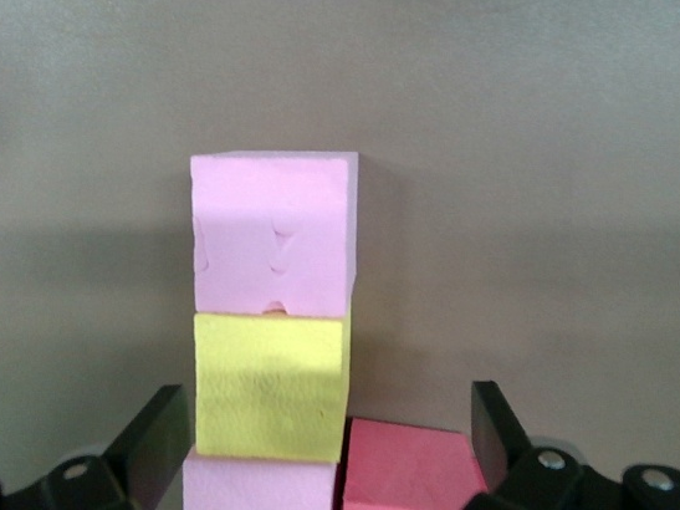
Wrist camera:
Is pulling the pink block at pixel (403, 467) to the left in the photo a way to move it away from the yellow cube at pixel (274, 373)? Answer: No
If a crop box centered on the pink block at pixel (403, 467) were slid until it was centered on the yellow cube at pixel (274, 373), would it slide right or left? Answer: Left
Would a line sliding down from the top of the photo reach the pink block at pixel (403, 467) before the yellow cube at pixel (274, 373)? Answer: No
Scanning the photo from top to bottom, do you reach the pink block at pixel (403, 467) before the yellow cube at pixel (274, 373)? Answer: No
